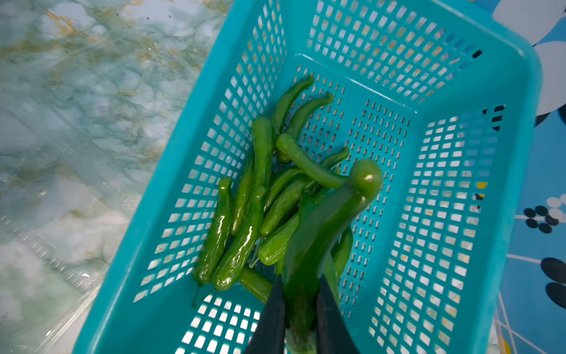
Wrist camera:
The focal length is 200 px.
From the camera's view, the hand is located, with respect to the green pepper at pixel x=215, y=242, on the right.
The vertical direction in the picture that takes the green pepper to the teal basket at pixel x=431, y=78 is up.
In this photo, the way the teal basket at pixel x=431, y=78 must go, left or right, to reach the green pepper is left.
